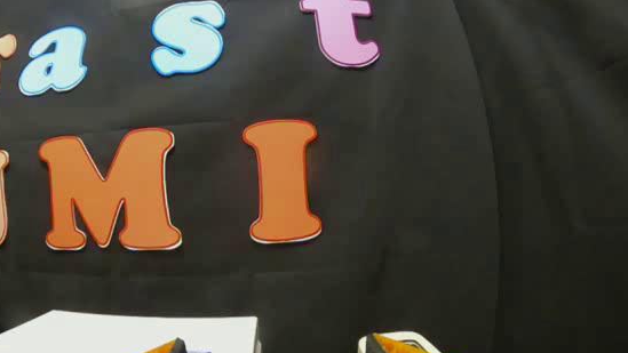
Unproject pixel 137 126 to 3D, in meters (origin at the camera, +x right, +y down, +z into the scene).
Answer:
(-0.408, -0.136, 0.774)

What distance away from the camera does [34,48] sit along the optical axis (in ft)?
2.437

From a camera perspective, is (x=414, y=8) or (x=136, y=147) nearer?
(x=136, y=147)

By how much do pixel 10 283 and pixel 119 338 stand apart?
547mm

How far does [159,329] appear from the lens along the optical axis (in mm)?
515

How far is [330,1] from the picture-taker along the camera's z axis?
89.9cm

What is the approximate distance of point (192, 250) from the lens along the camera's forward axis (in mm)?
758

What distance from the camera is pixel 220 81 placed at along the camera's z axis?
81.5 cm

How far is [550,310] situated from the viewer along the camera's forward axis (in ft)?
2.289

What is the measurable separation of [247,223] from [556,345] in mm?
831

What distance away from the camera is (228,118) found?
0.806 m

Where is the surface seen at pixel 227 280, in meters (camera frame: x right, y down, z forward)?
(-0.188, 0.262, 0.760)

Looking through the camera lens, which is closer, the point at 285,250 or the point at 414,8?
the point at 285,250

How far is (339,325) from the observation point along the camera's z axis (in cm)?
78.3

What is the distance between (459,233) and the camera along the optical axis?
851 millimetres

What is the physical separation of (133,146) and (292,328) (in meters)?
0.600

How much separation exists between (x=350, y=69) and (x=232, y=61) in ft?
0.953

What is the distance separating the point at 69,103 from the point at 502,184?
1.157m

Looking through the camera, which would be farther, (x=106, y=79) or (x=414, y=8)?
(x=414, y=8)

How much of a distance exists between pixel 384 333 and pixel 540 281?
16.30 inches

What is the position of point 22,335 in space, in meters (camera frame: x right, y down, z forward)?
(-0.454, 0.292, 0.390)
